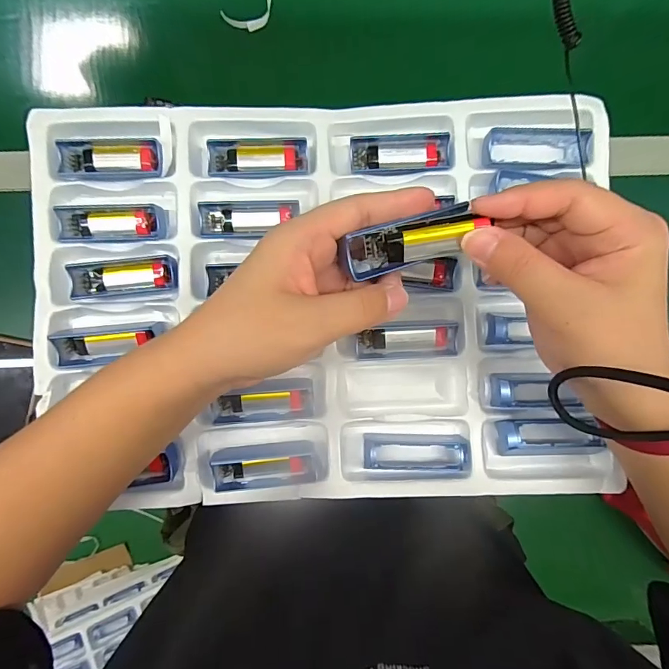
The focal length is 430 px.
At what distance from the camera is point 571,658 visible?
0.235m

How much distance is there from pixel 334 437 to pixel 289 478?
0.152ft

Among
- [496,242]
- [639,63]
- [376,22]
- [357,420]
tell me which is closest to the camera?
[496,242]

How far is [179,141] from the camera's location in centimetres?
34.3

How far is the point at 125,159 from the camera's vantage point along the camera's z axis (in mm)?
344

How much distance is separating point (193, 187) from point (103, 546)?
46.74 inches

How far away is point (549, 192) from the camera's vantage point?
209 millimetres

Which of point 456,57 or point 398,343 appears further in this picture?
point 456,57

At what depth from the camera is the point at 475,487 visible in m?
0.331

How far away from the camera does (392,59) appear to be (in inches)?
23.52

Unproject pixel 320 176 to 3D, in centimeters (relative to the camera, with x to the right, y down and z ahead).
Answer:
(-1.1, -12.7, 34.9)

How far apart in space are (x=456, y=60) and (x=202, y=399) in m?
0.588

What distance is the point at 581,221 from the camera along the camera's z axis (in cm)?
21.2

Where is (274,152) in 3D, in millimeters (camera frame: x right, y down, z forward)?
(-49, -147, 349)

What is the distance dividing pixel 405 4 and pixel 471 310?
0.462 m

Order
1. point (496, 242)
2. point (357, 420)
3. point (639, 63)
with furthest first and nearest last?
point (639, 63), point (357, 420), point (496, 242)

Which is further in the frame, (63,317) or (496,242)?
(63,317)

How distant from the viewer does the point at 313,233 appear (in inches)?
8.79

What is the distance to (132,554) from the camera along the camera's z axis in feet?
3.881

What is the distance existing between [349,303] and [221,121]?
0.225 metres

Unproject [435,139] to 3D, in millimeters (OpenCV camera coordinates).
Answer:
(81, -157, 347)

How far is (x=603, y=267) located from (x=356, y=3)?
0.534m

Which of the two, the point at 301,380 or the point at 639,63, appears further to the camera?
the point at 639,63
